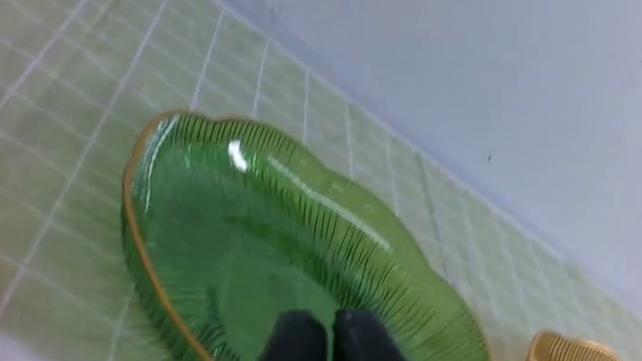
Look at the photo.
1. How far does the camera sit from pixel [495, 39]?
approximately 77.7 cm
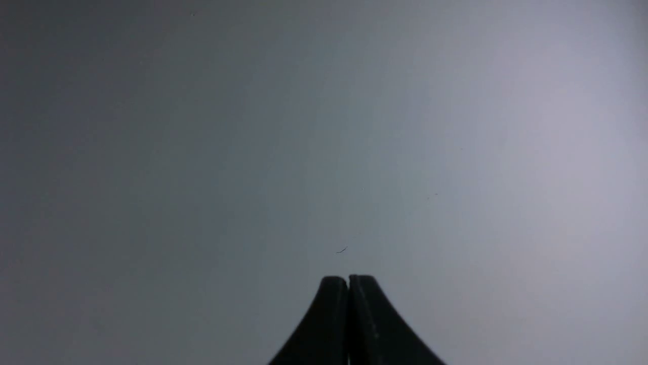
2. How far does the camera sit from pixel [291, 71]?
approximately 38.4 cm
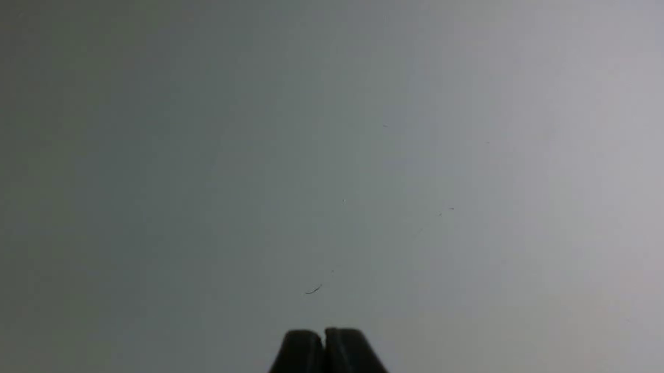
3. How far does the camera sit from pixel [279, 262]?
approximately 35.9 cm
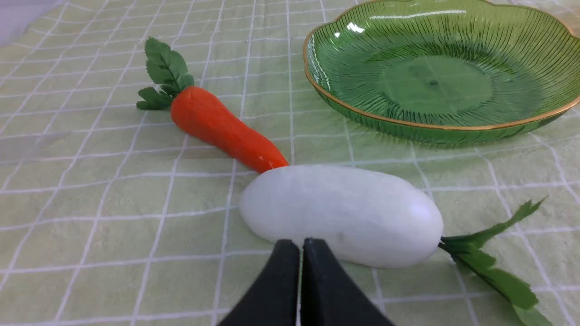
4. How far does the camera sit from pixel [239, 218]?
approximately 29.0 cm
